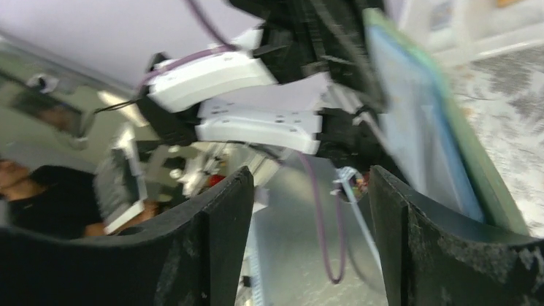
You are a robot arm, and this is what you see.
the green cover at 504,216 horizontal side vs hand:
right
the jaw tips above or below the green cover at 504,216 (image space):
above
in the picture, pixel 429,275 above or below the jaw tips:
below
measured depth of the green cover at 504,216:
11.1 centimetres
